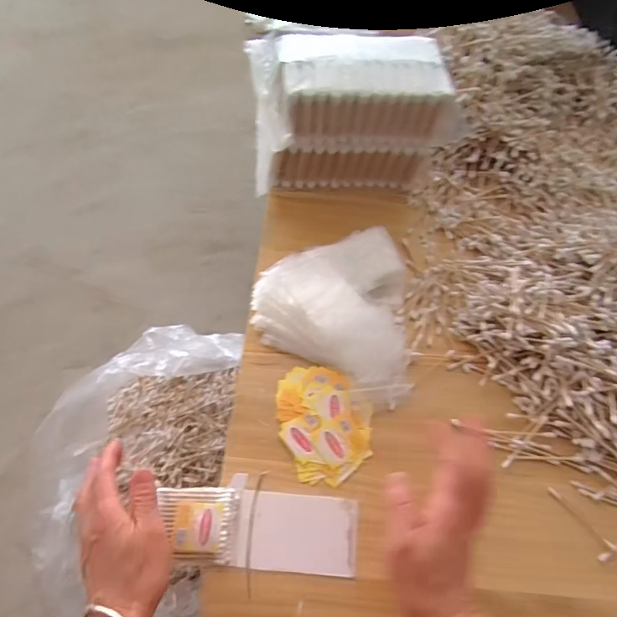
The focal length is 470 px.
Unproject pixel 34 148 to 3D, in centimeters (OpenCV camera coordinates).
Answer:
(-82.2, -48.0, 141.6)

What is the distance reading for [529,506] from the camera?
43.3 centimetres

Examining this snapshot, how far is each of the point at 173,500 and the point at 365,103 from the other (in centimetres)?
44.5

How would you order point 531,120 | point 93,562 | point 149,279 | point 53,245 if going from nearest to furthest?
point 93,562, point 531,120, point 149,279, point 53,245

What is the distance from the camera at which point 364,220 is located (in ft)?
1.98

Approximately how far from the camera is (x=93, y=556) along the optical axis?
33.7cm

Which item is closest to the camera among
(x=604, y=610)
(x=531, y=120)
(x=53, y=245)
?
(x=604, y=610)

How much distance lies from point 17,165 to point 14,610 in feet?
3.90

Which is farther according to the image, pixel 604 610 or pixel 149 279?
pixel 149 279

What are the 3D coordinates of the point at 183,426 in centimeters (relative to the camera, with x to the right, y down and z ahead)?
(-21.2, 19.9, 79.7)

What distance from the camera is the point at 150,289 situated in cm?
104.0

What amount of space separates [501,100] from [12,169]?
1382mm

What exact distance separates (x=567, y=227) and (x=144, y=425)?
0.69m

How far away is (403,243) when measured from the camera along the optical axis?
0.58m

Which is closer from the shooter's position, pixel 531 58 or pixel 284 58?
pixel 284 58

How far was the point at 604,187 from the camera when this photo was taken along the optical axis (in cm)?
61.3

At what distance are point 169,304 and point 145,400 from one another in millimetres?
251

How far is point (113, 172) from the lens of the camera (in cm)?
144.5

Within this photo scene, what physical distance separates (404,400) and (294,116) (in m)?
0.33

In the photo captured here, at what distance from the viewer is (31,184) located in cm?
138.2

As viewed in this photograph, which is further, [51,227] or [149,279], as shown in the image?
[51,227]

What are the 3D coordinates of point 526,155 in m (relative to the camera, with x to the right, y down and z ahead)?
(0.280, -0.196, 0.603)

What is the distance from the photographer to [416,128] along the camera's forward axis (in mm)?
553
